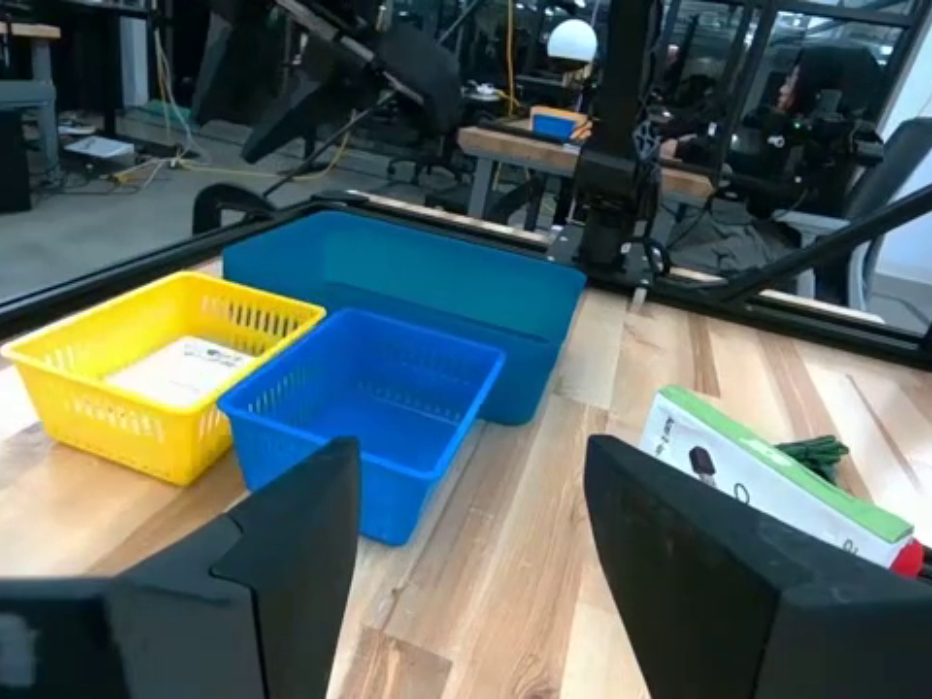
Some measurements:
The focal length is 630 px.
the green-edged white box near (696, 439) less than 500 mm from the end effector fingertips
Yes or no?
yes
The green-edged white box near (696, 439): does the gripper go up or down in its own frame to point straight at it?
down
